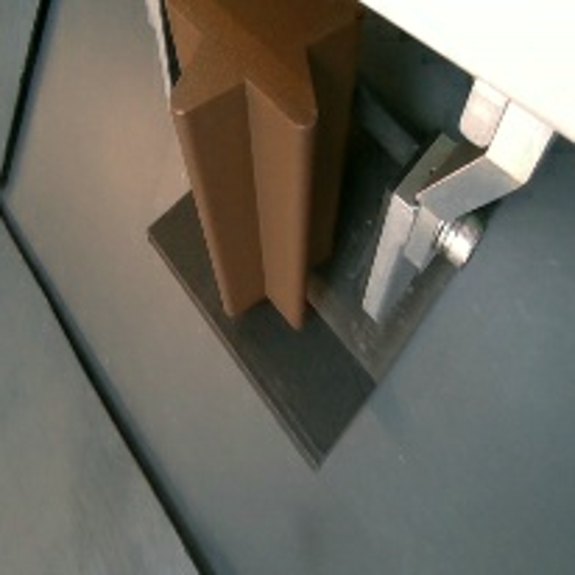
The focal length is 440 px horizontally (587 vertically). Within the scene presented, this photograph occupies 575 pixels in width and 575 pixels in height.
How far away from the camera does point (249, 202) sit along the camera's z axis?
140 mm

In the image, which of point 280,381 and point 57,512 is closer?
point 280,381

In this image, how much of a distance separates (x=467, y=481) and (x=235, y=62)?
0.16 m

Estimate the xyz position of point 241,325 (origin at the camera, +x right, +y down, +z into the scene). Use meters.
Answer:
(-0.022, 0.013, 0.203)

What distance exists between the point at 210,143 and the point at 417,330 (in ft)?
0.40

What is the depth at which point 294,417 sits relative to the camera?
0.19 m

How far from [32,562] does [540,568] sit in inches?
10.77

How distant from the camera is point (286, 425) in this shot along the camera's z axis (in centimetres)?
19.0

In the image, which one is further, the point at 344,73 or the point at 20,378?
the point at 20,378

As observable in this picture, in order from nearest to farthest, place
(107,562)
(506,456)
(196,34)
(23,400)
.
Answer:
(196,34) → (506,456) → (107,562) → (23,400)

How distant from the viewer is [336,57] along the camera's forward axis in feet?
0.37

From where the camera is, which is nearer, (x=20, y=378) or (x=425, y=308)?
(x=425, y=308)

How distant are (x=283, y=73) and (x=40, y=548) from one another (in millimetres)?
274

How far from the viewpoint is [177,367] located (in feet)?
0.88

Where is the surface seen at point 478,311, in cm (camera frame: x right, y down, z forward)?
(7.8, 0.7, 18.3)

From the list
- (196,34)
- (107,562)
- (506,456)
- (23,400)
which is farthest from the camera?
(23,400)

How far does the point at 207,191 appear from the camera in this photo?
0.12 meters

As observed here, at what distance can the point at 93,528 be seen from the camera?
26.9 cm

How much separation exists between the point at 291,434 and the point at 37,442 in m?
0.20

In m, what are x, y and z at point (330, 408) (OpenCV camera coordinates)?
(0.019, 0.040, 0.194)

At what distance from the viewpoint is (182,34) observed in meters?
0.12

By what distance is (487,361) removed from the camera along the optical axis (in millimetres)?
184

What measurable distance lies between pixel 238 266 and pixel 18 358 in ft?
0.75
